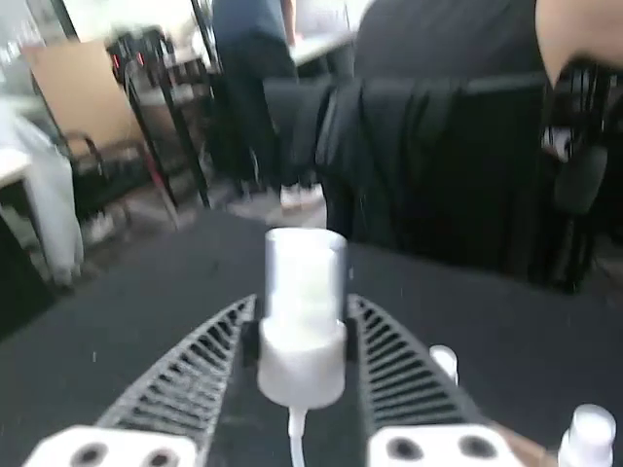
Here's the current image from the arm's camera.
Prompt: Find the depth of the surface at <580, 326>. Roughly is fine.
Response: I'd say 409 mm.

Prompt: What's the distance from my viewpoint to the surface at <274, 435>? Roughly is fine.
Response: Around 377 mm.

Prompt: depth of the surface at <196, 376>
Roughly is fine.
Response: 95 mm.

Prompt: What's the depth to the surface at <55, 379>? Roughly is fine.
Response: The depth is 489 mm.

